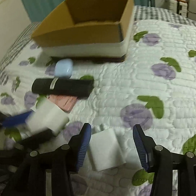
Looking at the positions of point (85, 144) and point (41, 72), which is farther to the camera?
point (41, 72)

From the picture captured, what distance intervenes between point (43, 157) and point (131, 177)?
0.110 metres

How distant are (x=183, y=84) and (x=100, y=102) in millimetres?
153

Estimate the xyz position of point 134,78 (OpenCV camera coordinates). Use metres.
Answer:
(0.064, -0.035, 0.188)

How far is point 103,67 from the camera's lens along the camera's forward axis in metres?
0.225

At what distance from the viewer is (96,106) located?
188 mm

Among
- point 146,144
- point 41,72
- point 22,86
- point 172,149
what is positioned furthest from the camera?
point 41,72

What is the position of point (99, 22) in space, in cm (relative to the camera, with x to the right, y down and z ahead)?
(-0.4, -24.8, 30.5)

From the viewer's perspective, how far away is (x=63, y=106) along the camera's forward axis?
0.664 feet

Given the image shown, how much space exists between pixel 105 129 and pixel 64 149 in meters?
0.092

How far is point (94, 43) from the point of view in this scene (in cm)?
18.8

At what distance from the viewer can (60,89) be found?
211 mm

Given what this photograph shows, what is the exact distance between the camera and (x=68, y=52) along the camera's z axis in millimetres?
232

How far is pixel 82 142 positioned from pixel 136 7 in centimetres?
47.6

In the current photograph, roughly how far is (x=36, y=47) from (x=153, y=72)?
411 millimetres

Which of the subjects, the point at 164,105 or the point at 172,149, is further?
the point at 164,105

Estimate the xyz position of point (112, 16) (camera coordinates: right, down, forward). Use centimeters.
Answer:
(3.8, -25.9, 28.0)

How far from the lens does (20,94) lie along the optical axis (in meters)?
0.247

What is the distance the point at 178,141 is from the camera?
114 millimetres

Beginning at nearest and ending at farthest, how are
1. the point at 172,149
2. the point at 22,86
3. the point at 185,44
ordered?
the point at 172,149 < the point at 185,44 < the point at 22,86

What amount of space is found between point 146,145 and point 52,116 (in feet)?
0.356

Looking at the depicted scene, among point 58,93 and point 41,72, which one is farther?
point 41,72

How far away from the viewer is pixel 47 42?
0.209m
